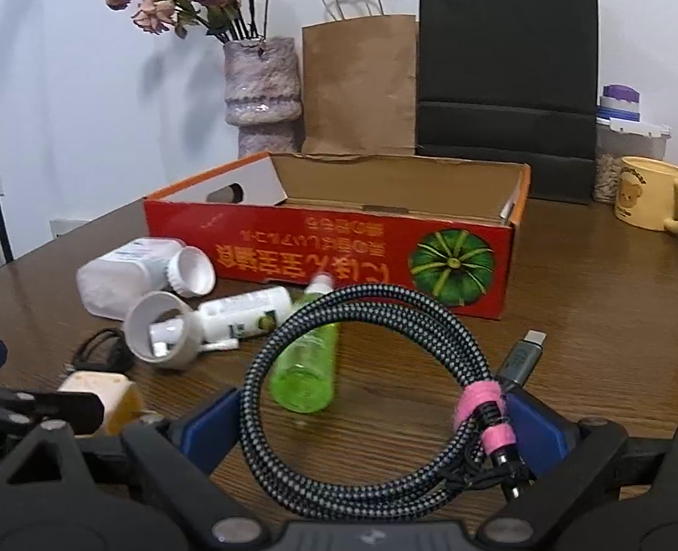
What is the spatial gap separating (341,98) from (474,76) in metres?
0.231

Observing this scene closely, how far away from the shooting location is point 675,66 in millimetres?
528

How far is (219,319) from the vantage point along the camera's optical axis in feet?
0.961

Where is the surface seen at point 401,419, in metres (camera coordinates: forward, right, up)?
(0.231, 0.032, -0.075)

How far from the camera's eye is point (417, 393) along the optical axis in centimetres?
24.9

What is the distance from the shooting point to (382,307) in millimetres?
156

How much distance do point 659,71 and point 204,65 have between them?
33.41 inches

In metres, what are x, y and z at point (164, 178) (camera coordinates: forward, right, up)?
(1.021, -0.413, 0.228)

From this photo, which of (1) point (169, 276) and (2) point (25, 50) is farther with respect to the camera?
(2) point (25, 50)

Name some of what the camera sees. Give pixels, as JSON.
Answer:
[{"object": "coiled braided cable", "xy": [374, 396]}]

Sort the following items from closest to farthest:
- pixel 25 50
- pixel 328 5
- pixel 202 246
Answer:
pixel 202 246, pixel 328 5, pixel 25 50

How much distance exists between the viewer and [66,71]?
3.364 ft

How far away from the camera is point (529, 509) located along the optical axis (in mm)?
58

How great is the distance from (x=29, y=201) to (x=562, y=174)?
61.17 inches

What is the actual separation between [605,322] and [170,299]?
304 millimetres

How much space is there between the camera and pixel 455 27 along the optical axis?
0.559 metres

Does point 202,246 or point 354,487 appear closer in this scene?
point 354,487

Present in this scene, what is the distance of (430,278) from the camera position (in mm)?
318
